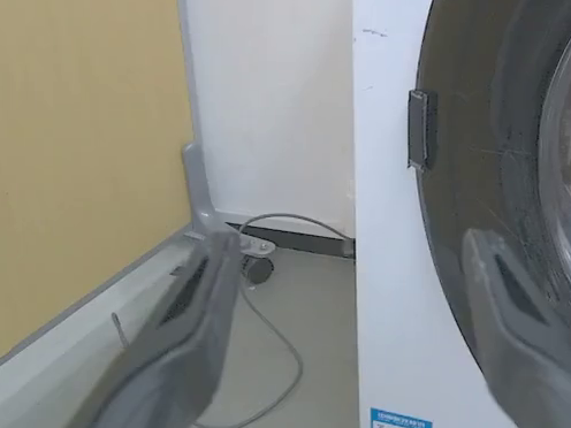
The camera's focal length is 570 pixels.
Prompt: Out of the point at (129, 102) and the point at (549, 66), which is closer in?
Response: The point at (549, 66) is the nearer one.

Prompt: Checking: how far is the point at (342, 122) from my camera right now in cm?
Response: It's roughly 106.9 cm from the lens.

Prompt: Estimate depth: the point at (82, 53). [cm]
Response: Looks like 93.0 cm.

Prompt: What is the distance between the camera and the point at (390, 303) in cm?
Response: Somewhere near 53.7 cm.

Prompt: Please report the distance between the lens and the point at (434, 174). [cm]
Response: Maybe 42.9 cm.

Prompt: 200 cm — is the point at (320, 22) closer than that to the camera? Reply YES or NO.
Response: YES

